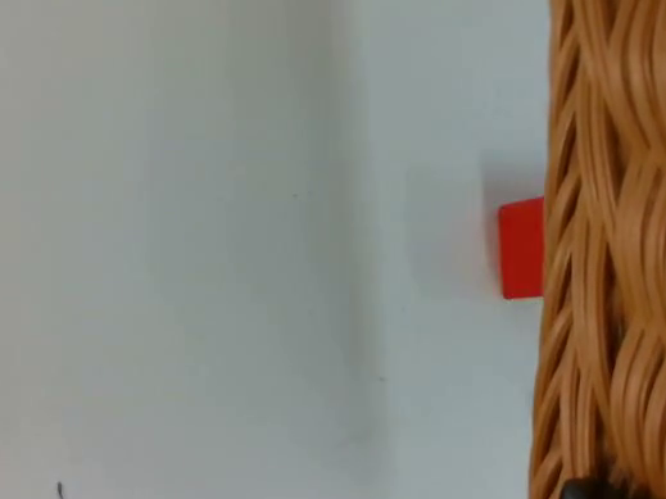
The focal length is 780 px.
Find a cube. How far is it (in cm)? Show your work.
Location: (521, 248)
Edges: (520, 200), (520, 298)
Apparent size = 298 − 200 = 98 px
Physical size ≈ 4.9 cm
Distance = focal length × physical size ÷ apparent size = 780 × 4.9 ÷ 98 = 39.0 cm
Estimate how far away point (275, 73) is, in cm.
34.3
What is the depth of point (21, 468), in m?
0.292
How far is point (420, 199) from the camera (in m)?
0.384
